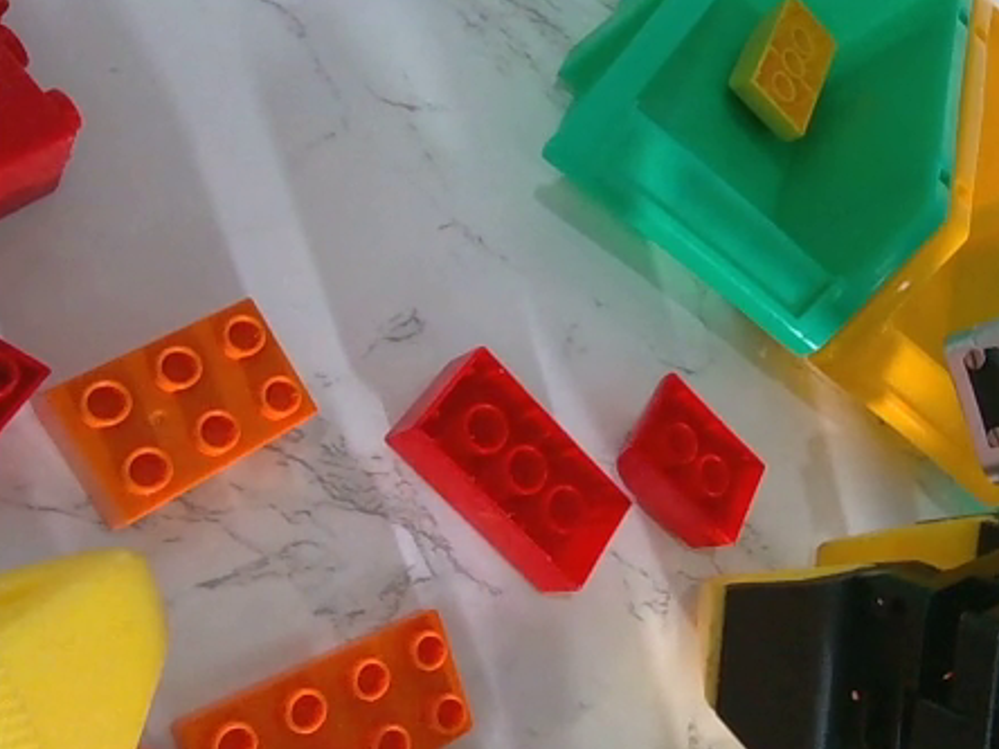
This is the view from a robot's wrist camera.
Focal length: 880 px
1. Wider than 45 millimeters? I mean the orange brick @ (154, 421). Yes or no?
no
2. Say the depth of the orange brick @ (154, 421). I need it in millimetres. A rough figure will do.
185
